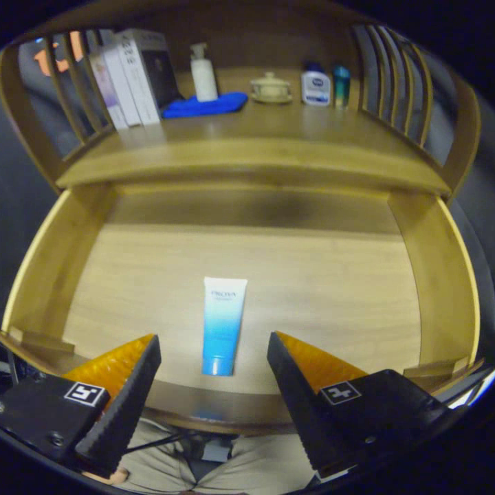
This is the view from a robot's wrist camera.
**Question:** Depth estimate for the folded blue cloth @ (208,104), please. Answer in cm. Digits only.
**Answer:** 32.0

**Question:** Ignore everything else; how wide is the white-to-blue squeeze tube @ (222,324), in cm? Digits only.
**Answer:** 3.9

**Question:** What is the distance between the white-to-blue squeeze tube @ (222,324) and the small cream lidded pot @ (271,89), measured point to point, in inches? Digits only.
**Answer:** 18.2

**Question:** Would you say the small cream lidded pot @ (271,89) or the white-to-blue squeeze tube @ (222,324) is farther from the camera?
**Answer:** small cream lidded pot

